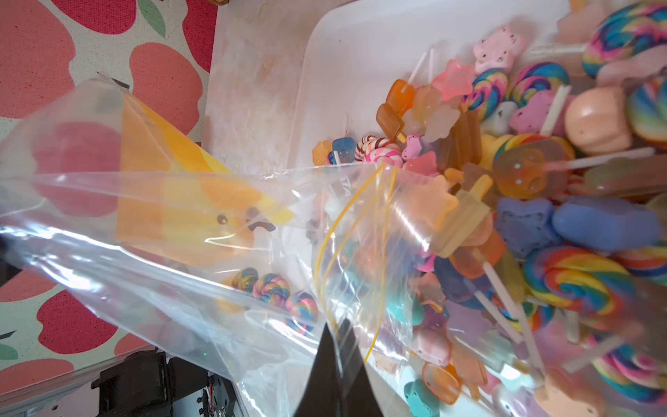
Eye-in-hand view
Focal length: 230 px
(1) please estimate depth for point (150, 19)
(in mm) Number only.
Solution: 454
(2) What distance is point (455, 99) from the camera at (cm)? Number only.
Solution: 13.2
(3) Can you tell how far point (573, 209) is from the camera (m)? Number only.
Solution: 0.079
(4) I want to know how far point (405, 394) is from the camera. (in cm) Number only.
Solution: 15.1
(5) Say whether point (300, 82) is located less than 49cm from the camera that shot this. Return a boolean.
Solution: True
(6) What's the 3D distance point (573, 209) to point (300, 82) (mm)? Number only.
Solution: 244
